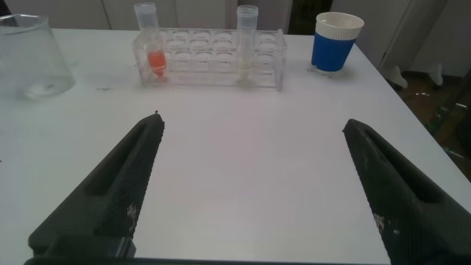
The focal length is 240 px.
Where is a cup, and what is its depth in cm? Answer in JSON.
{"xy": [331, 59], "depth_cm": 41.9}
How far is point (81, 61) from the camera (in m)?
0.473
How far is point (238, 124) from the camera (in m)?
0.343
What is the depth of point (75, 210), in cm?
7.1
